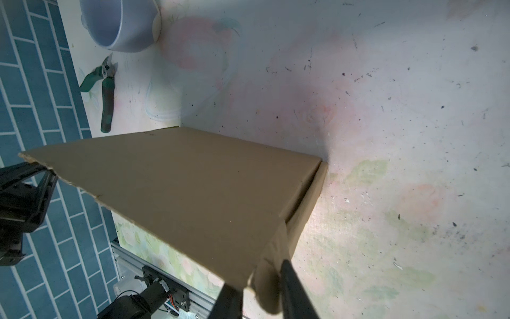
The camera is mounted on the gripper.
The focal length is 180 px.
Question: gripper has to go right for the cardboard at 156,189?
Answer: nope

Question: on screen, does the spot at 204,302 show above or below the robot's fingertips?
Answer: below

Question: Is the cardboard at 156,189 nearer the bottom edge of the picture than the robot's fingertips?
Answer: nope

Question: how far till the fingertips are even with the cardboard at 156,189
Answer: approx. 4.2 cm

